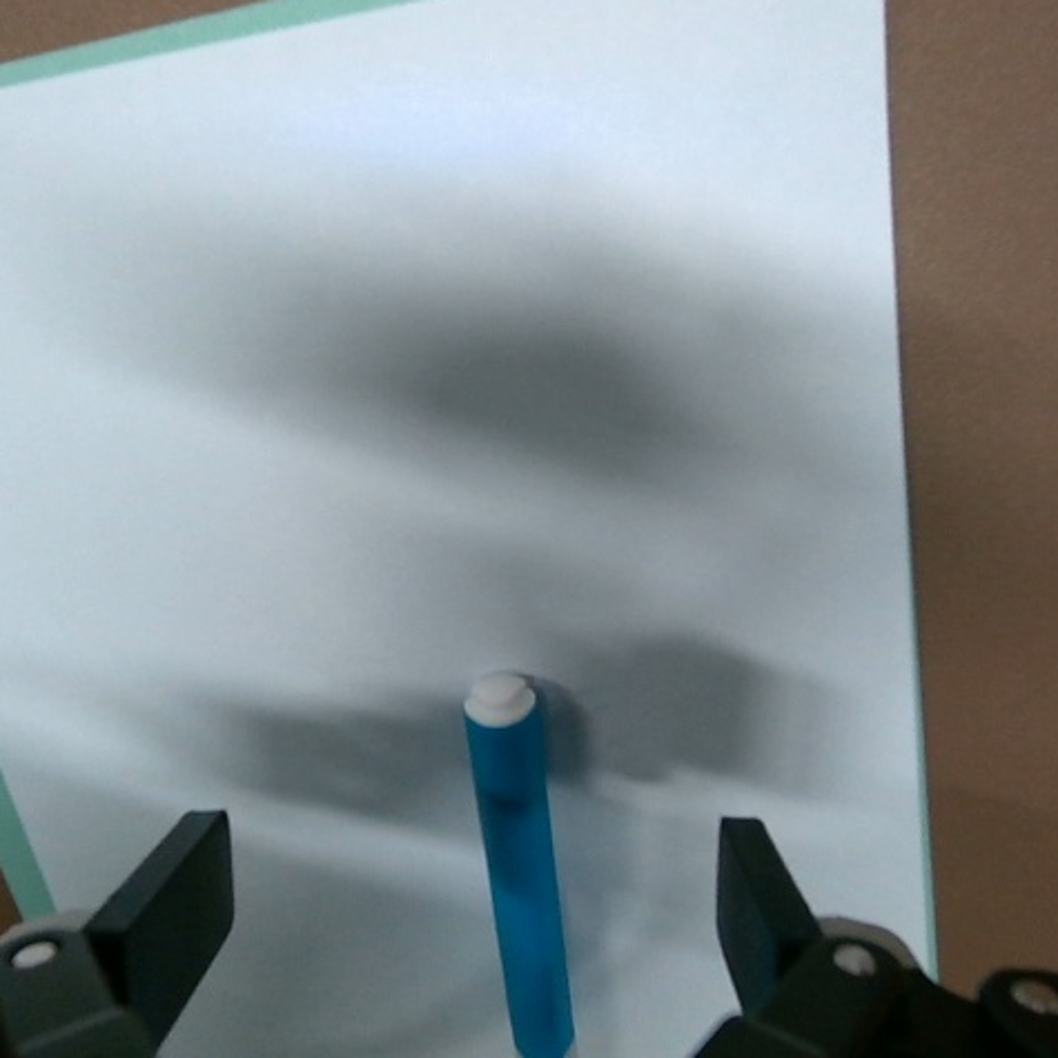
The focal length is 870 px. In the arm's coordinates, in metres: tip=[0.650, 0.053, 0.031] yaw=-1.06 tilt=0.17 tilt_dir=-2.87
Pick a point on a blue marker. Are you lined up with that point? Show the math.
Blue marker: at (502, 713)
Going straight down, the gripper lands at: (491, 786)
Error right in the image: about 0.002 m
Error up in the image: about 0.015 m
Image right, in the arm's axes = (cos(yaw), sin(yaw)) = (cos(-1.06), sin(-1.06)) = (0.489, -0.872)
Image up, in the arm's axes = (-sin(yaw), cos(yaw)) = (0.872, 0.489)
Move = error right * image right + error up * image up = 0.002 * (0.489, -0.872) + 0.015 * (0.872, 0.489) = (0.014, 0.006) m
Goal = tip + move = (0.650, 0.053) + (0.014, 0.006) = (0.664, 0.059) m
Distance to move = sqrt(0.014^2 + 0.006^2) = 0.015 m
Lined up (within 0.02 m)? 0.015 < 0.02, so yes
